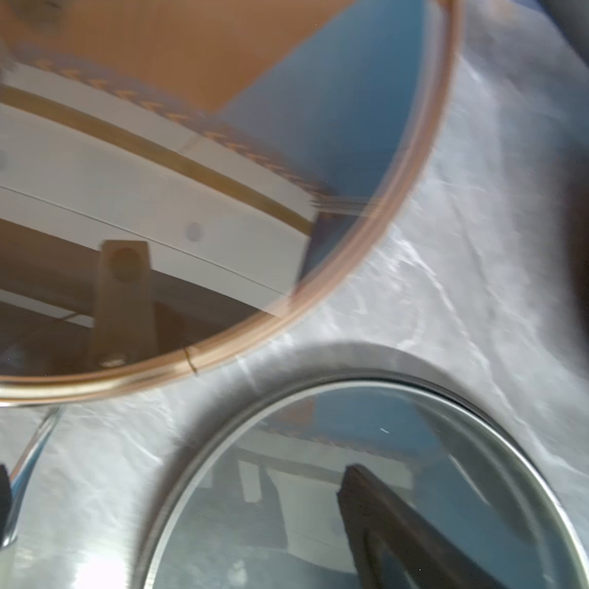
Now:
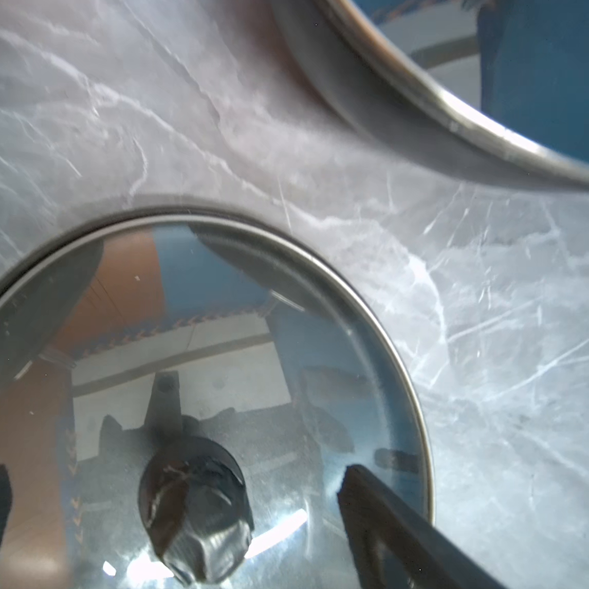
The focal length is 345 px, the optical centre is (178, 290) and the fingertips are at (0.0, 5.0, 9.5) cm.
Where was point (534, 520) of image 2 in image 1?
out of view
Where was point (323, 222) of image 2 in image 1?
[553, 459]
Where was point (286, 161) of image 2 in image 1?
[537, 385]
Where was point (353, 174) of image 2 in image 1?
out of view
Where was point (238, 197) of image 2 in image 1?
[488, 397]
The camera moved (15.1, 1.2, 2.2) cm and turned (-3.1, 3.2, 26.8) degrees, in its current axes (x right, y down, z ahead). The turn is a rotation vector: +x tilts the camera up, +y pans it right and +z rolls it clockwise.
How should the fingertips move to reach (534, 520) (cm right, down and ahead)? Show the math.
Same point in image 1: out of view, so can't triangulate
Depth by eye ~ 19.9 cm
Right of the camera ~ 20.6 cm
Down from the camera ~ 12.5 cm
Offset = (right, down, depth) - fingertips = (20.6, 12.5, 19.9) - (0.0, 5.0, 9.5) = (20.6, 7.5, 10.4) cm
Between the fingers? no
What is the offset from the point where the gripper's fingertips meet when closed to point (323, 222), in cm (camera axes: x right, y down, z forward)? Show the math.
Same point in image 1: (553, 459)
Lens distortion: small
Corrected for the turn = (553, 459) rotated by (3.1, -3.2, -26.8) degrees = (539, 260)
Shift in x = 539 - 323 = 216 px
Pixels from centre = 539 - 178 = 361 px
Depth = (focal length * move right - pixels from centre * move ahead) / shift = (345 * 15.1 - 361 * 2.2) / 216 = (5209.5 - 794.2) / 216 = 4415.3 / 216 = 20.4 cm
Right of the camera ~ 8.6 cm
Down from the camera ~ -3.8 cm
Offset = (right, down, depth) - fingertips = (8.6, -3.8, 20.4) - (0.0, 5.0, 9.5) = (8.6, -8.8, 10.9) cm
Between the fingers? no
